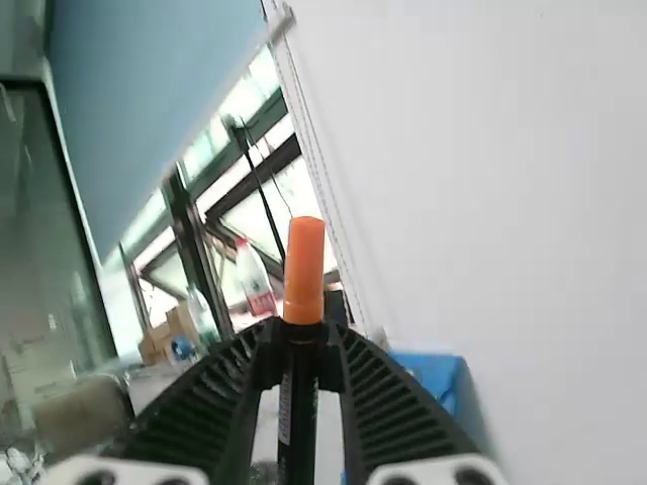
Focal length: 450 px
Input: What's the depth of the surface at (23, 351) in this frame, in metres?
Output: 2.467
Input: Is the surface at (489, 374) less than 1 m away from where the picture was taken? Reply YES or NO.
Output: YES
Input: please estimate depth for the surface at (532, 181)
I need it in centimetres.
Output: 49.8
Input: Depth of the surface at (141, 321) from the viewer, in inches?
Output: 79.6
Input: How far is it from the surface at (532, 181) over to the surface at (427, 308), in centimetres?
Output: 23.0
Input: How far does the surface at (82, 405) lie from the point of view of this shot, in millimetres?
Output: 2087
